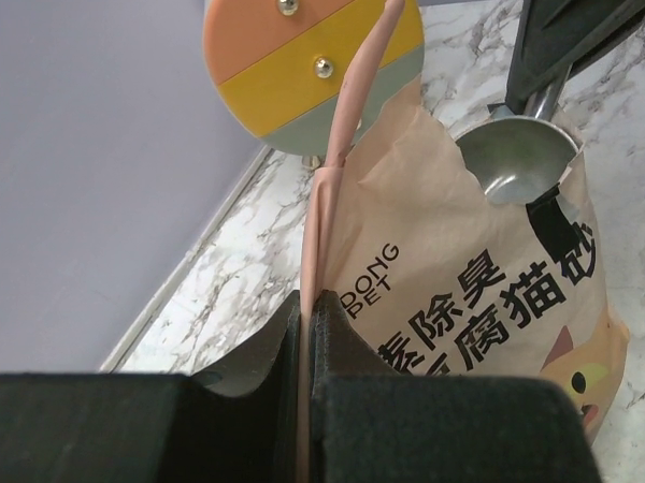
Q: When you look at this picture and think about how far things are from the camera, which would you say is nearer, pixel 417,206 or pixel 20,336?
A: pixel 417,206
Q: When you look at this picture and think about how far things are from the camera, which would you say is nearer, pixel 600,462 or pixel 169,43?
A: pixel 600,462
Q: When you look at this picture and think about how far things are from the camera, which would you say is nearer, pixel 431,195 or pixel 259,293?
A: pixel 431,195
